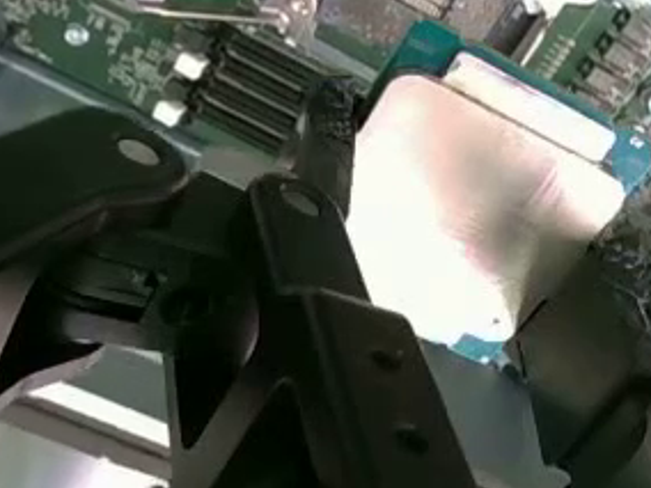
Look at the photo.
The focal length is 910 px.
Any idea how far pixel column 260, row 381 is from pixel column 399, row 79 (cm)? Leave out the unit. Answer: 6.0
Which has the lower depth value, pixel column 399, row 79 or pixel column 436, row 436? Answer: pixel column 436, row 436
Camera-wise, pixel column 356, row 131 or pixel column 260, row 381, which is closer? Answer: pixel column 260, row 381
